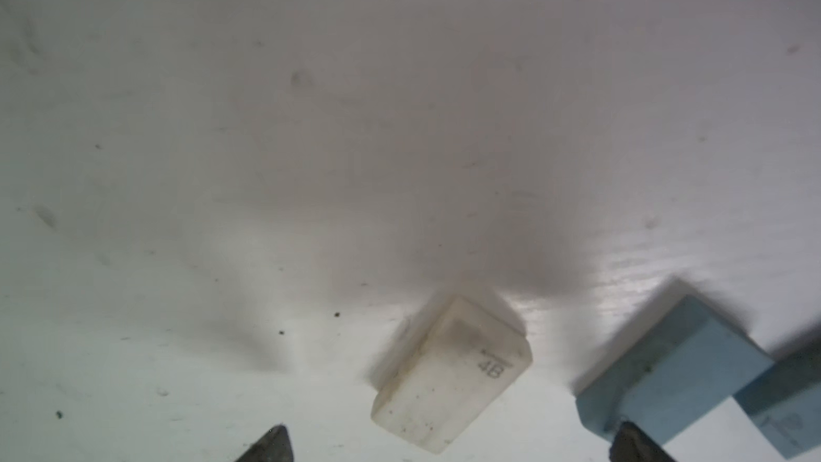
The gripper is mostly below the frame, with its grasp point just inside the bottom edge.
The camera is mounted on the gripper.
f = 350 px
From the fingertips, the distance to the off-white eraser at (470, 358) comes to 2 centimeters.
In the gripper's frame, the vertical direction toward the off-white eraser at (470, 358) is up.
